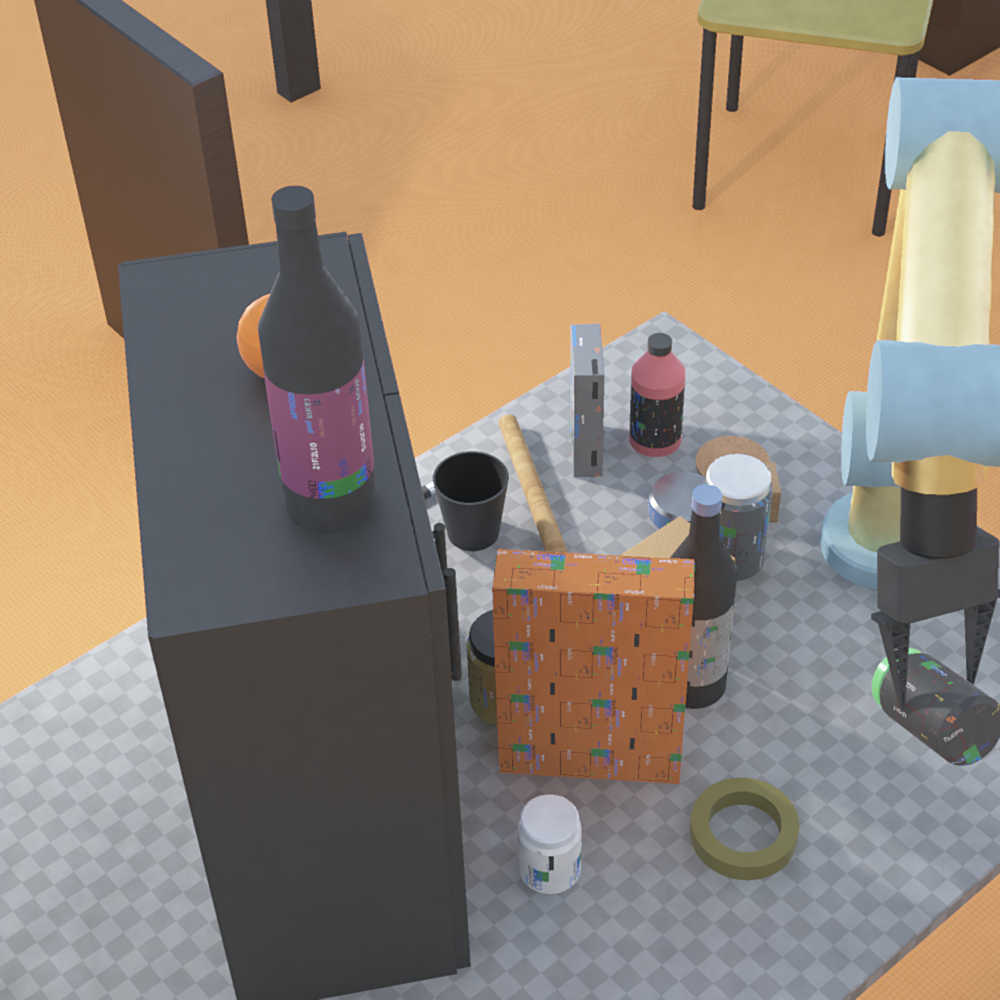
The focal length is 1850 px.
<question>What's the range from the camera to the spot at pixel (116, 431)? Give it in m. Number only.</question>
<answer>3.49</answer>
<question>depth from camera for the spot at pixel (226, 949)
Give it in m. Number only.</question>
<answer>1.73</answer>
<question>Which one is farther, camera-wise: the bottle at (315, 380) or the box at (587, 400)?</question>
<answer>box</answer>
<question>Camera distance of the jar at (743, 509)? Give it in m. Number only.</question>
<answer>2.10</answer>
<question>The spot at pixel (386, 971) or the spot at pixel (110, 304): which one is farther away from the camera?</question>
<answer>spot at pixel (110, 304)</answer>
